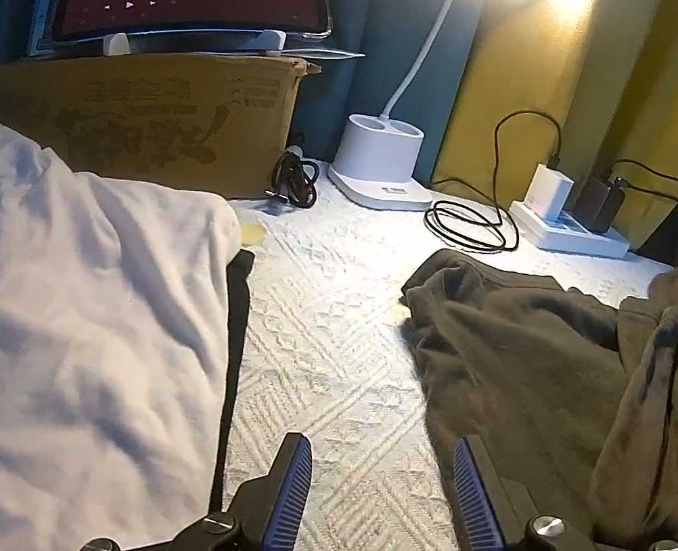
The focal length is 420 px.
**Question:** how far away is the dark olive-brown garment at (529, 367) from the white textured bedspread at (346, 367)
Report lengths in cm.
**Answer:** 11.5 centimeters or so.

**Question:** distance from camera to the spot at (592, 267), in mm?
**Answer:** I'd estimate 430 millimeters.

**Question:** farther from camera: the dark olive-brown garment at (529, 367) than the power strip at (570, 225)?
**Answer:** No

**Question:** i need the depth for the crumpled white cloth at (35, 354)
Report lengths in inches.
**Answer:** Looks like 5.7 inches.

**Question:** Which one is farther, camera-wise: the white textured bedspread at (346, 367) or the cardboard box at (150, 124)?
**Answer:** The more distant is the cardboard box.

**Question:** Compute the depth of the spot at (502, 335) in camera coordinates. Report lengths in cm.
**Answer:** The spot at (502, 335) sits about 25.3 centimeters away.

